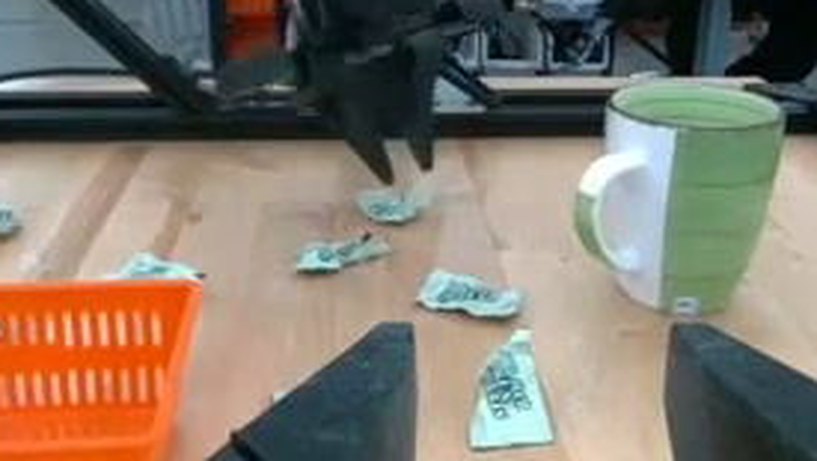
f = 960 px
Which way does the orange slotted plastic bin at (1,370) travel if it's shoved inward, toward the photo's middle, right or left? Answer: right
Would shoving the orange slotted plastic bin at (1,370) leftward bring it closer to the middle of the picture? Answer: no
